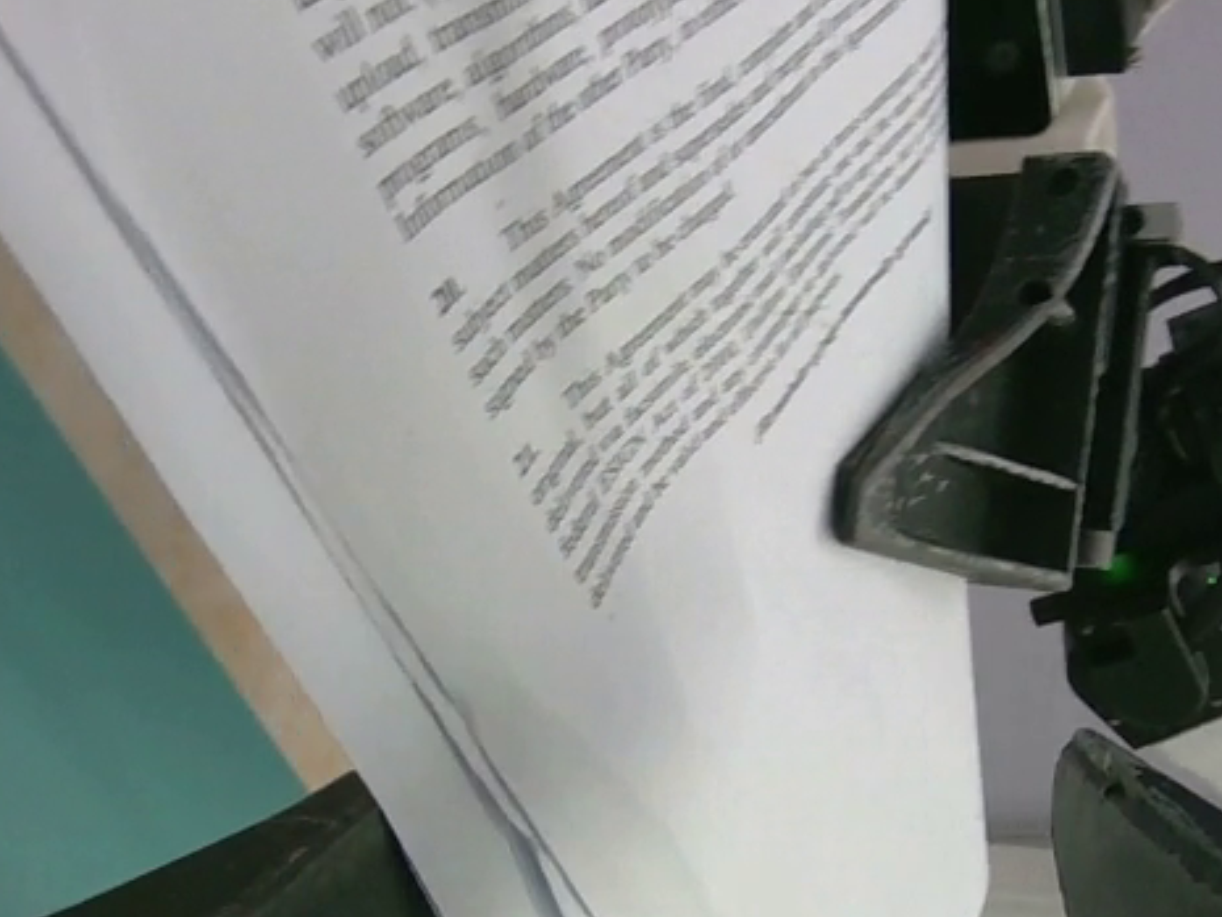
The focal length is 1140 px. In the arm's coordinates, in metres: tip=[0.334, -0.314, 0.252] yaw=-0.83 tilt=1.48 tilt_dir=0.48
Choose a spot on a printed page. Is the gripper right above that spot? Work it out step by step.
Printed page: pixel (532, 208)
Spot straight below the gripper: (609, 770)
Gap right in the picture ≈ -0.053 m
Gap up in the picture ≈ 0.049 m
Picture right, in the arm's axes = (cos(yaw), sin(yaw)) = (cos(-0.83), sin(-0.83)) = (0.675, -0.738)
Picture up, in the arm's axes = (-sin(yaw), cos(yaw)) = (0.738, 0.675)
Move = gap right × picture right + gap up × picture up = -0.053 × (0.675, -0.738) + 0.049 × (0.738, 0.675) = (0.000, 0.072) m
Goal = tip + move = (0.334, -0.314) + (0.000, 0.072) = (0.334, -0.242) m
Distance to move = √(0.000² + 0.072²) = 0.072 m
Lined up (within 0.02 m)? 0.072 ≥ 0.02, so no
